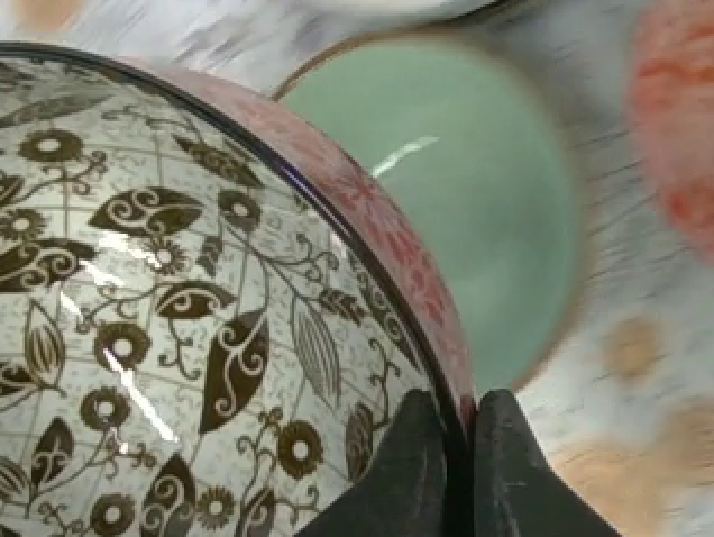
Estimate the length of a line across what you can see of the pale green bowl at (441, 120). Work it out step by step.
Physical size ≈ 10.5 cm
Edge pixels: (369, 36), (568, 322)
Apparent size = √((568 - 369)² + (322 - 36)²) = 348 px
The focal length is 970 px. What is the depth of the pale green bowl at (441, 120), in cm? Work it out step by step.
Depth = focal length · physical size / apparent size = 970 · 10.5 / 348 = 29.3 cm
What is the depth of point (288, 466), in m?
0.171
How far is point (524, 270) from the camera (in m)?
0.309
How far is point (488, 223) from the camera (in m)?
0.328
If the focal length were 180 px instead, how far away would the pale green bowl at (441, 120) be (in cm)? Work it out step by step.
Depth = focal length · physical size / apparent size = 180 · 10.5 / 348 = 5.4 cm
